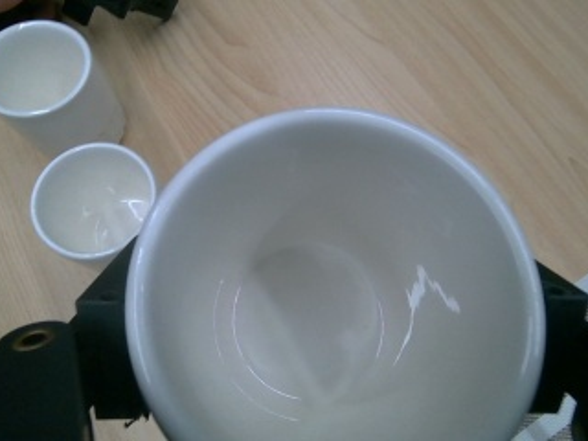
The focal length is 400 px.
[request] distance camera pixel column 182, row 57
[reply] 12.0 inches
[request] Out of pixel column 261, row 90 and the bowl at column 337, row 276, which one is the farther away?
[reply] pixel column 261, row 90
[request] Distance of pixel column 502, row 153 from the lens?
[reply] 11.7 inches
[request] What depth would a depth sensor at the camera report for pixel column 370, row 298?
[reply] 3.7 inches
